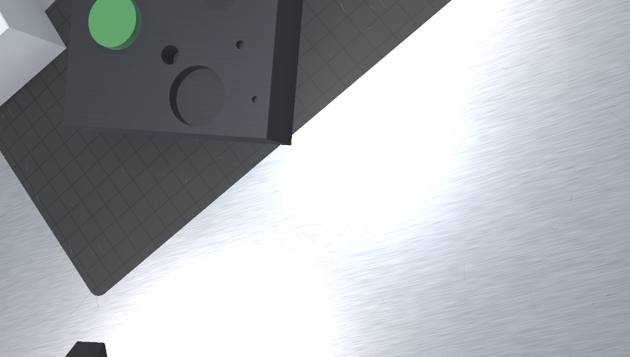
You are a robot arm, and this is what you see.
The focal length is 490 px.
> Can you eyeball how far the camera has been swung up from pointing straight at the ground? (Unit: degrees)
14
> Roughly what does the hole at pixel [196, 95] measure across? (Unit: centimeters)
4
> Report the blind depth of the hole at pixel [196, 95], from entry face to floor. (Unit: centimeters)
1
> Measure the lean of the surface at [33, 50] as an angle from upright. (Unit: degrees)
0
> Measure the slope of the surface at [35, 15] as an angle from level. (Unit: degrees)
90
